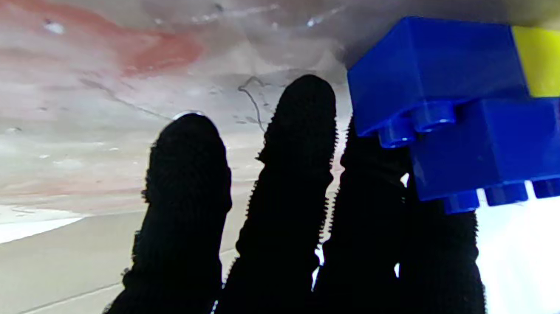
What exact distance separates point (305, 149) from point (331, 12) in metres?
0.035

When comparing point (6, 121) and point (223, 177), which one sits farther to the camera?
point (6, 121)

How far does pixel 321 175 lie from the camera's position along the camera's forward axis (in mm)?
104

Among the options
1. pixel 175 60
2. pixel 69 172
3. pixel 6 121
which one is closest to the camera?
pixel 175 60

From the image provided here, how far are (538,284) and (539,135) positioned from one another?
630 mm

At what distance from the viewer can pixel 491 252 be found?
57.0 centimetres

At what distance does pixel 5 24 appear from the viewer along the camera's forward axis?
0.078 meters

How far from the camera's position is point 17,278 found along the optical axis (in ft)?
1.232

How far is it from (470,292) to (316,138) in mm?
56

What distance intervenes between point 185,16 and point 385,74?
4.5 cm

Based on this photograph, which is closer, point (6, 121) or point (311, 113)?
point (311, 113)

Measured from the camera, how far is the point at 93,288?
386 mm

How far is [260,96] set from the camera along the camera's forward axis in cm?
12.6

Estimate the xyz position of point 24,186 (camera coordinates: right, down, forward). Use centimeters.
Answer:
(-12.9, 1.4, 22.9)

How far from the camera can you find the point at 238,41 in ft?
0.296

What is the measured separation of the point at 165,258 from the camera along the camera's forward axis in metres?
0.099

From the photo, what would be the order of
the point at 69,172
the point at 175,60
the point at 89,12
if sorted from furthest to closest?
the point at 69,172 > the point at 175,60 > the point at 89,12

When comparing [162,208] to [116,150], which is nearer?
[162,208]

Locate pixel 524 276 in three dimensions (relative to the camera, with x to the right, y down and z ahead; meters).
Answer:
(0.367, 0.181, 0.575)

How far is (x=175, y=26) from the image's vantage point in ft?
0.269

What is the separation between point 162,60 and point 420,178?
6.8 centimetres

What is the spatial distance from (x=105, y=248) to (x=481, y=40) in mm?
384

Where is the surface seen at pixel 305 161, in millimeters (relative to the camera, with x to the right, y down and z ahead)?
(7, 1, 102)
